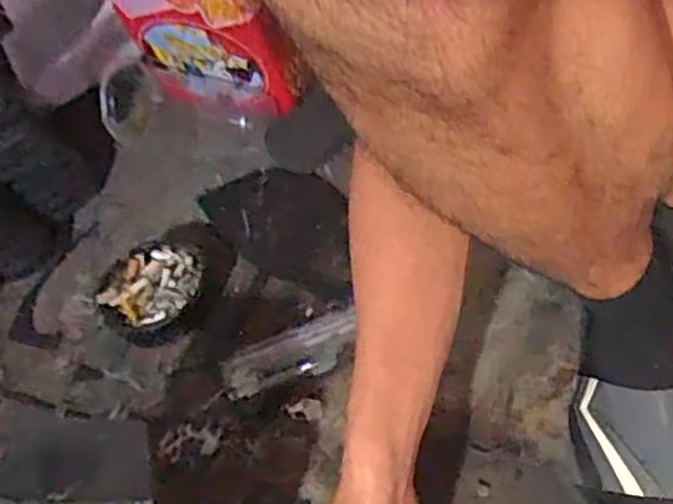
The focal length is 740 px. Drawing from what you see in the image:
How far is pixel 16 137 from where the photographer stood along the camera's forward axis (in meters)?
0.877

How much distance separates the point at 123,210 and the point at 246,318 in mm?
233

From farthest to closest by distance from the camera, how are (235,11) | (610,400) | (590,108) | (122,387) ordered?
(235,11) → (122,387) → (610,400) → (590,108)

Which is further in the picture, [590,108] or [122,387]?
[122,387]

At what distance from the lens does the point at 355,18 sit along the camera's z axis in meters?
0.179

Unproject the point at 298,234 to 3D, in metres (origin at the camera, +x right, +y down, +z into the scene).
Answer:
(-0.029, -0.015, 0.757)

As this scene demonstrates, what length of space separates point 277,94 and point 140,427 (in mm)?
377

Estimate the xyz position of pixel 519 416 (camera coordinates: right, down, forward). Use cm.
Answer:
(14.3, 12.9, 55.1)

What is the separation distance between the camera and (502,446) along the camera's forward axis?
54.0cm

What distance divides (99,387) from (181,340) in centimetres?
7.8

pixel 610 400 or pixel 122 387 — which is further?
pixel 122 387

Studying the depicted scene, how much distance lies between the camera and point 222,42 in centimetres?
81.5

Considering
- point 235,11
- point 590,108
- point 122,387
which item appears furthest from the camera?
point 235,11

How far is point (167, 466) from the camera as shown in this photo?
604mm

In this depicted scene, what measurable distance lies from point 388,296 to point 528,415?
0.182 metres

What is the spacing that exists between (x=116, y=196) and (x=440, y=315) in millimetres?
512

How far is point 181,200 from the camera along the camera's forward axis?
88.3 centimetres

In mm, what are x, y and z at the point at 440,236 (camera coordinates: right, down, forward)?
(65, -9, 450)

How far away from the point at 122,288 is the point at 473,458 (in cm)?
36.4

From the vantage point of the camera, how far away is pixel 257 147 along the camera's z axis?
0.831 meters

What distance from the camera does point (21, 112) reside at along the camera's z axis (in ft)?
2.921

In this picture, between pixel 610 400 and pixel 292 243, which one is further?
pixel 292 243

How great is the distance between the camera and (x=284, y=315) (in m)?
0.693
